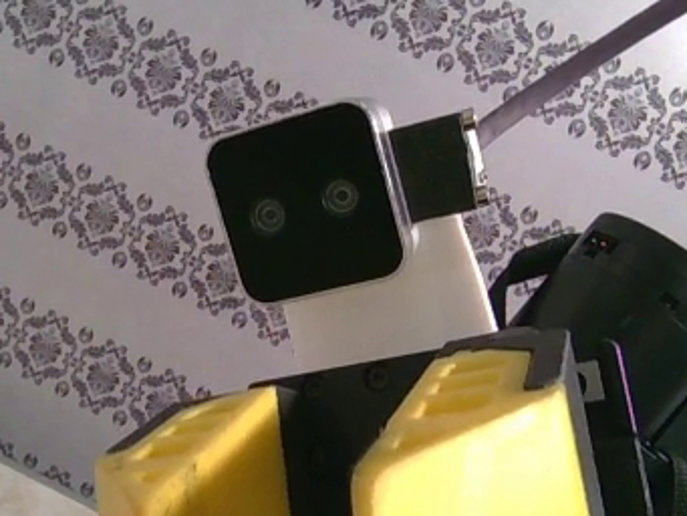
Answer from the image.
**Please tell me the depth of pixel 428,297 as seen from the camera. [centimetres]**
Its depth is about 19.0 cm.

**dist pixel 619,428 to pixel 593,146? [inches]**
Looks like 20.8 in.

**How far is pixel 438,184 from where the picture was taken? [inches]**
7.3 in from the camera.

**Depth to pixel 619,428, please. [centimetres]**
Somewhere near 17.7 cm.

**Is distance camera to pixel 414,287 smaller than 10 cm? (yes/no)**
no

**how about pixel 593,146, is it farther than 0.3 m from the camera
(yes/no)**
yes

